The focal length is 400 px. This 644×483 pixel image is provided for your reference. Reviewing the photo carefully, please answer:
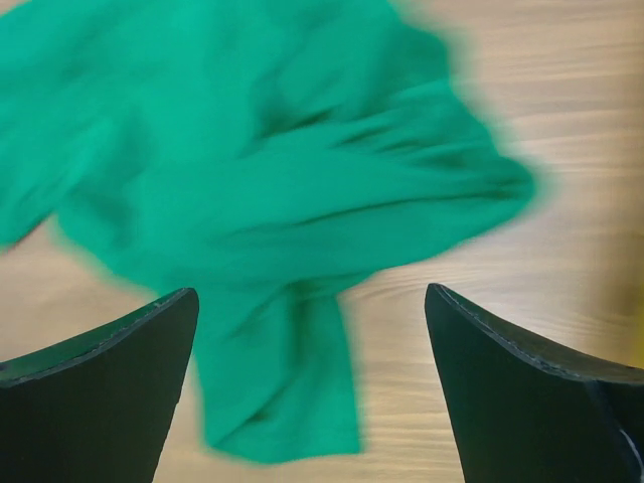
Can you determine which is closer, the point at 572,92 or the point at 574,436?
the point at 574,436

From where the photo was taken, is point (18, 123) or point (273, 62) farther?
point (18, 123)

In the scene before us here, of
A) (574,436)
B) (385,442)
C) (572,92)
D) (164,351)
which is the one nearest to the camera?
(574,436)

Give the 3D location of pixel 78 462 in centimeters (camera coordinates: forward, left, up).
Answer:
(7.8, 4.8, -4.3)

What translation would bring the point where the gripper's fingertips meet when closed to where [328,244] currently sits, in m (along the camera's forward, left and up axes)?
(0.144, -0.009, 0.019)

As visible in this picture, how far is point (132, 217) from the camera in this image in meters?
0.312

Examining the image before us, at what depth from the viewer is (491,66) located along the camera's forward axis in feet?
0.891

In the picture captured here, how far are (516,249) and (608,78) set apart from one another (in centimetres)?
12.7

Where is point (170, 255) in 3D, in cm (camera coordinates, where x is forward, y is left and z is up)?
(30.9, 12.0, -0.8)

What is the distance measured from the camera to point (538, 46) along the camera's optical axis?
267 mm

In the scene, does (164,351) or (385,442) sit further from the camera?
(385,442)

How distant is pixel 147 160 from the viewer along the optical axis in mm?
308

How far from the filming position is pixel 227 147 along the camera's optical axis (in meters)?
0.299

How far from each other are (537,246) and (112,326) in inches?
10.50

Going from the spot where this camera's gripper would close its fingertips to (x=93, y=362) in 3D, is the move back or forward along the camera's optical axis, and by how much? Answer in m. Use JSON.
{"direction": "back", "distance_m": 0.067}

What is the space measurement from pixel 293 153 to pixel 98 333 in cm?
21.7

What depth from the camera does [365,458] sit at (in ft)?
0.980

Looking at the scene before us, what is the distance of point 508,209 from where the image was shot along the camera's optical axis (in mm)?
275

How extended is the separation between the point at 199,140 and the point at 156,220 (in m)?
0.071

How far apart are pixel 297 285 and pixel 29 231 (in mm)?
229

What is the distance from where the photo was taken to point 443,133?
0.913 feet

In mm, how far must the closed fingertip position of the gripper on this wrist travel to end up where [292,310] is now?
155

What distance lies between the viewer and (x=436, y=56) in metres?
0.276

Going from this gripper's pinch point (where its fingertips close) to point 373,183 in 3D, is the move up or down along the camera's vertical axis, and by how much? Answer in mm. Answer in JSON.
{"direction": "up", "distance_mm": 63}

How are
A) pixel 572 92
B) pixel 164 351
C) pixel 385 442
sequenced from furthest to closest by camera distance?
pixel 385 442 → pixel 572 92 → pixel 164 351

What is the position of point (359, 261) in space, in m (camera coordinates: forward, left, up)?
(0.291, -0.026, -0.012)

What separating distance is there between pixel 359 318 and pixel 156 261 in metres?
0.164
